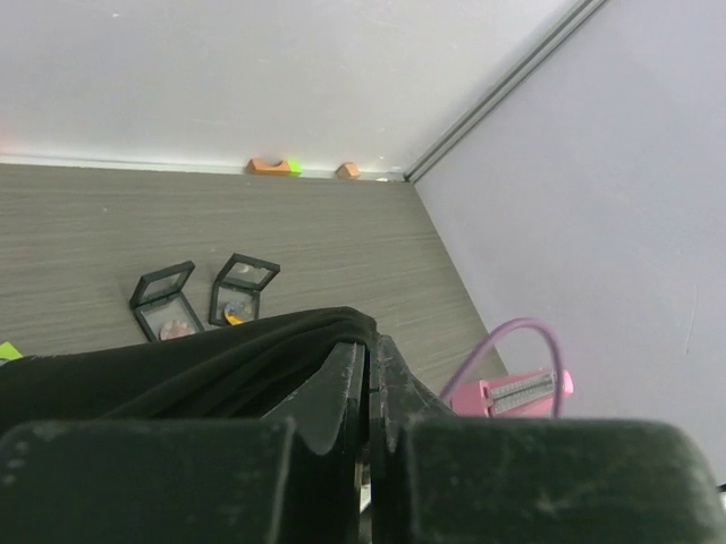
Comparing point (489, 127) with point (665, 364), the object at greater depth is point (489, 127).
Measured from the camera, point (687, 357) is eighty centimetres away.
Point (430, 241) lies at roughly one hundred nine centimetres from the camera.
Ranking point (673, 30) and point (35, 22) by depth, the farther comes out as point (673, 30).
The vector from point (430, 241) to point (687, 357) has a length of fifty-three centimetres.
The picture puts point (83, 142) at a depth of sixty-eight centimetres.
